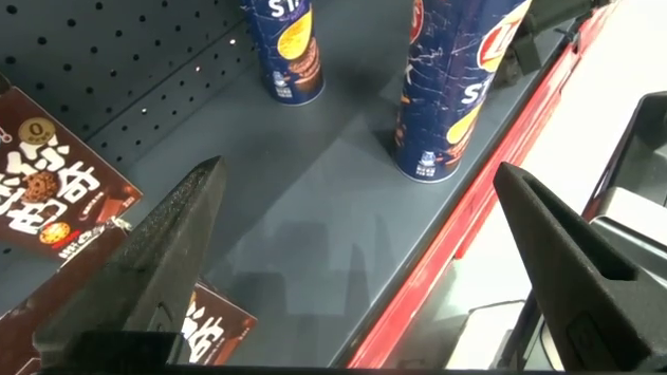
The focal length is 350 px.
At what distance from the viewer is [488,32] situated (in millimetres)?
192

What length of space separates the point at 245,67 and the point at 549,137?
128.7cm

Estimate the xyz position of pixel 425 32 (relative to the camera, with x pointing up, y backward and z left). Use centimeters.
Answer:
(9.4, -21.1, -5.5)

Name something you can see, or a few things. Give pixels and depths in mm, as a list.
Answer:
- red edge strip (426, 269): 308 mm

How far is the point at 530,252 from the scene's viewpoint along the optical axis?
0.330 feet

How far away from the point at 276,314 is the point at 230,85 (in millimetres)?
269

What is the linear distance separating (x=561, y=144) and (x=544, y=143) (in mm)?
60

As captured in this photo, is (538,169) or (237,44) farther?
(538,169)

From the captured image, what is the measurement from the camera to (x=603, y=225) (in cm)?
44.2

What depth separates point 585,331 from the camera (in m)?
0.08

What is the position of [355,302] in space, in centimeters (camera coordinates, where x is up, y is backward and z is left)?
(-9.5, -28.3, -1.8)

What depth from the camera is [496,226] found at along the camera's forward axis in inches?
47.66

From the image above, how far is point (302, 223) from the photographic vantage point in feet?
1.05

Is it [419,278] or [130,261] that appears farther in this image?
[419,278]

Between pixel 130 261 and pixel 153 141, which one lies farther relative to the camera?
pixel 153 141

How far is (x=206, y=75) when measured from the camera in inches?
15.01

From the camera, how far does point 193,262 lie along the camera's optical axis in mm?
92

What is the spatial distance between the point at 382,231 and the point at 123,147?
26.8cm
